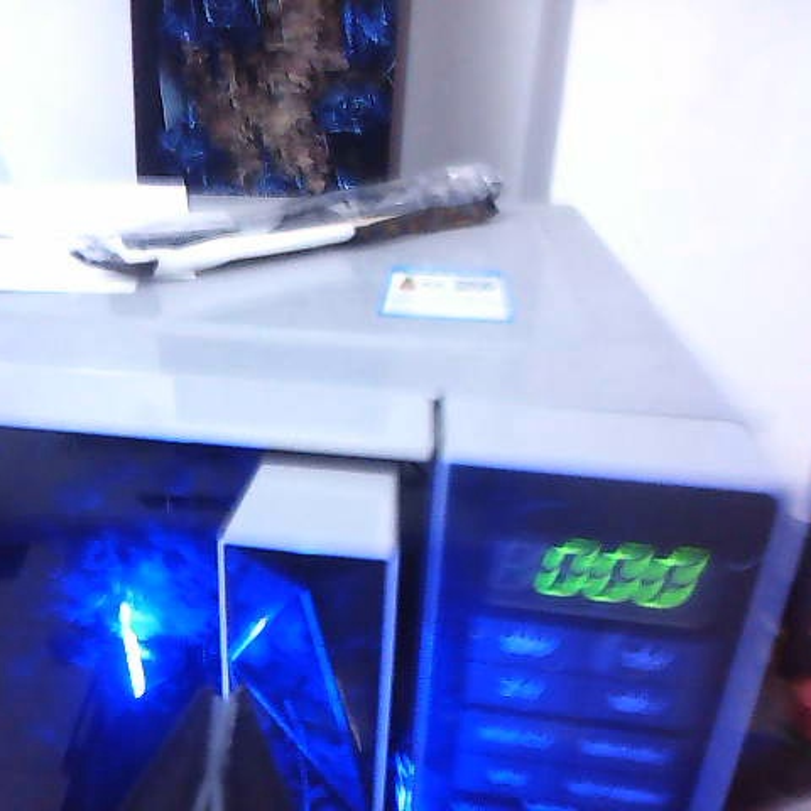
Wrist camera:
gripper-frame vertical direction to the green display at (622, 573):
down
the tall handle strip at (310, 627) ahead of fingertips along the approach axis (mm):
50
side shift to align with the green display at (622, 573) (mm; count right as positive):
+84
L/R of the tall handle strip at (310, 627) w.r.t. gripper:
right
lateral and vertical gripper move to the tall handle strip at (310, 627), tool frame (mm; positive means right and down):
(+11, +42)
